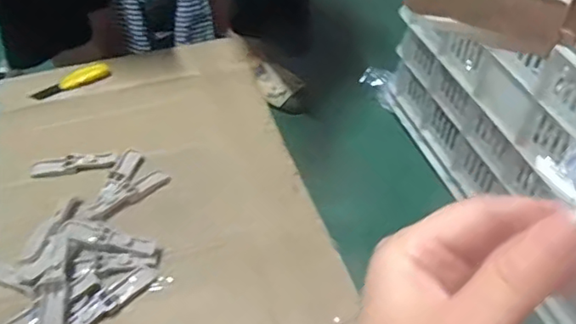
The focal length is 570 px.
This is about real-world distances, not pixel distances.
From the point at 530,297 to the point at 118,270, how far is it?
446 mm

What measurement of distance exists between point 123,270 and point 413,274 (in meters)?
0.401

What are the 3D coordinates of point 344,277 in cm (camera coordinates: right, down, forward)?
(5.6, 11.4, 56.7)

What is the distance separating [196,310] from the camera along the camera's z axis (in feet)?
1.776

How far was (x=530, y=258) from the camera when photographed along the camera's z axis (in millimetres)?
182

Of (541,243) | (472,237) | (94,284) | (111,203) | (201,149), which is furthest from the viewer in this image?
(201,149)

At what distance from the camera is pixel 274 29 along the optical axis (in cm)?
113.0

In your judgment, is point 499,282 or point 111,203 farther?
point 111,203

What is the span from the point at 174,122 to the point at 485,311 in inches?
22.74

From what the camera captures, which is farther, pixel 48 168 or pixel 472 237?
pixel 48 168

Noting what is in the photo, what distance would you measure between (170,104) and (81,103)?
115mm

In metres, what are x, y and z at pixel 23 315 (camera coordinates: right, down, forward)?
(-0.238, 0.138, 0.517)

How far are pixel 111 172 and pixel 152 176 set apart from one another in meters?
0.045

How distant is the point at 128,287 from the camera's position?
1.775 feet

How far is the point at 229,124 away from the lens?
0.711 meters

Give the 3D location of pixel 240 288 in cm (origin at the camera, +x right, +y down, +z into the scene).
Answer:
(-4.6, 12.4, 56.2)

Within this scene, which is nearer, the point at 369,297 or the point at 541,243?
the point at 541,243

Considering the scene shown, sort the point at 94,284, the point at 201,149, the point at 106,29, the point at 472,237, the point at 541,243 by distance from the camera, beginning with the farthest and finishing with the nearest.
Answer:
the point at 106,29 → the point at 201,149 → the point at 94,284 → the point at 472,237 → the point at 541,243

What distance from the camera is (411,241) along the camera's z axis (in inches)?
8.81

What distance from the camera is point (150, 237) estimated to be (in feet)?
1.909

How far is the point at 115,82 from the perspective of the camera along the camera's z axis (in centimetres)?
77.9

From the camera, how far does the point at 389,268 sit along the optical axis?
22.1 centimetres

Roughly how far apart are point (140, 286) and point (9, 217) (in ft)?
0.573
